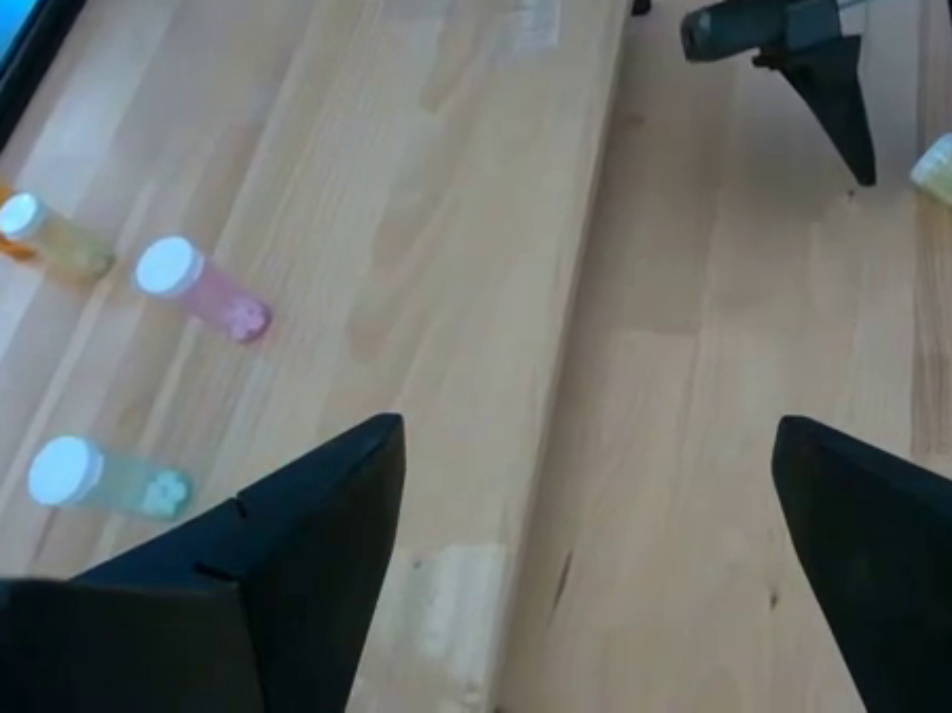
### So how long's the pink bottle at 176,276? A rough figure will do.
around 7cm

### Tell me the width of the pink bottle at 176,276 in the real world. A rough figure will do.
Close to 2cm.

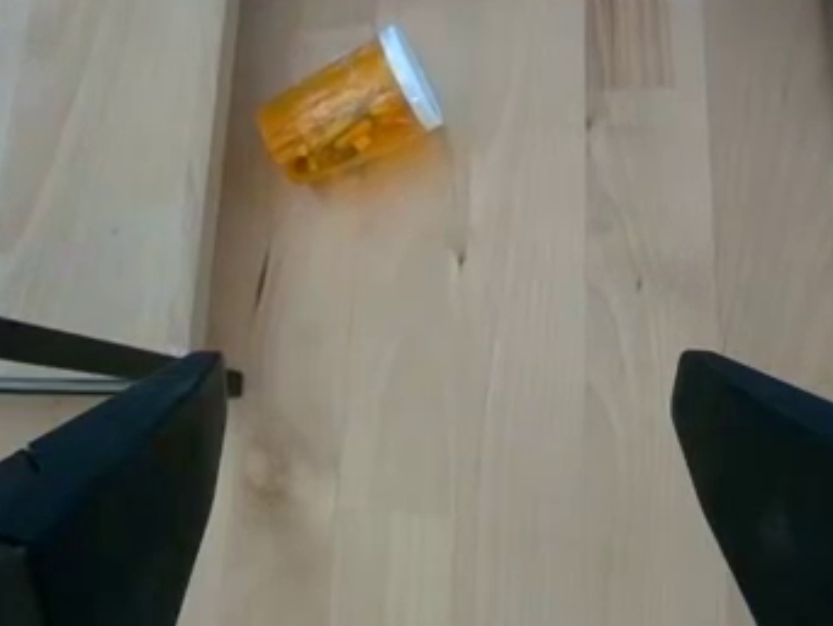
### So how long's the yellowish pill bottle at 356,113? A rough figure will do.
around 7cm

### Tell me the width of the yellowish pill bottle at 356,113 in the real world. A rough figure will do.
Close to 4cm.

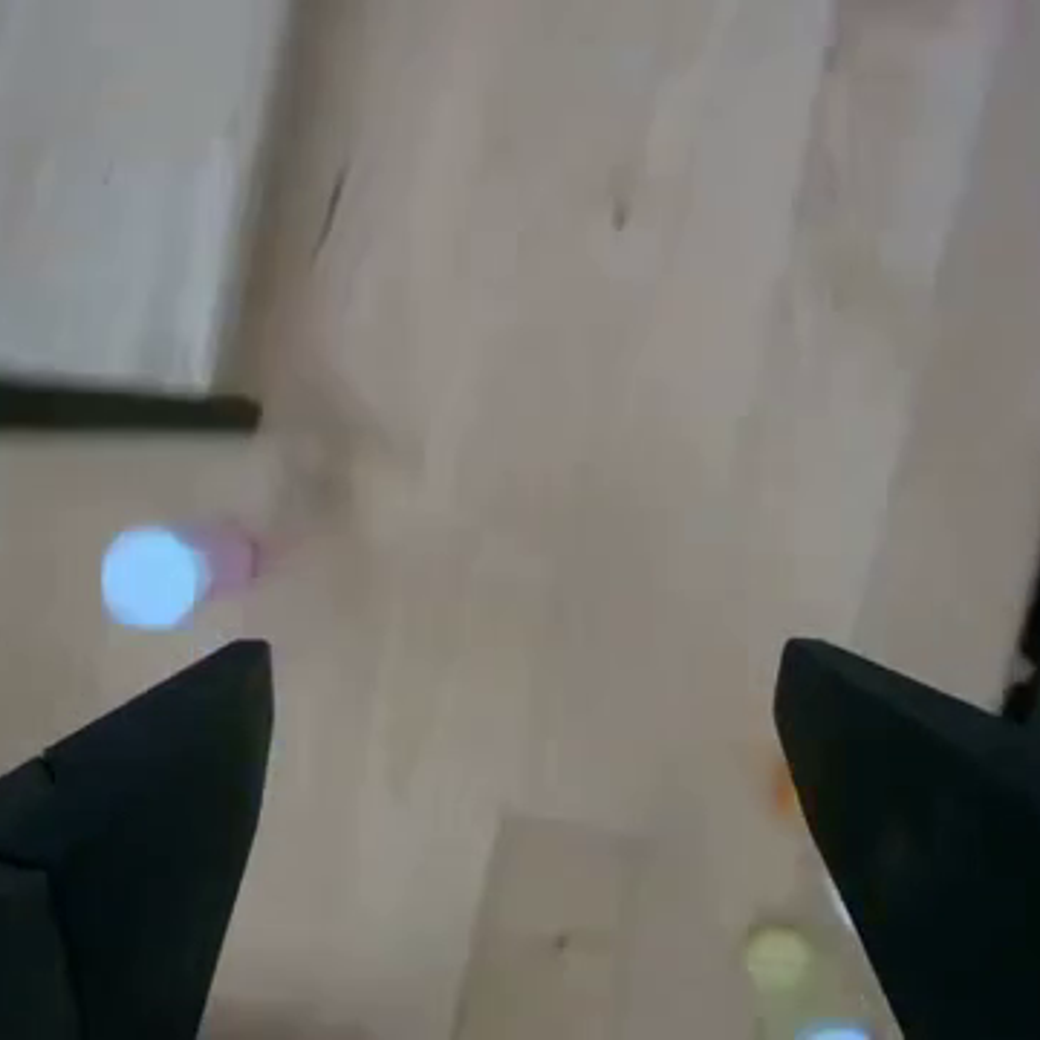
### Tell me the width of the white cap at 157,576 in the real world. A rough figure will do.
Close to 3cm.

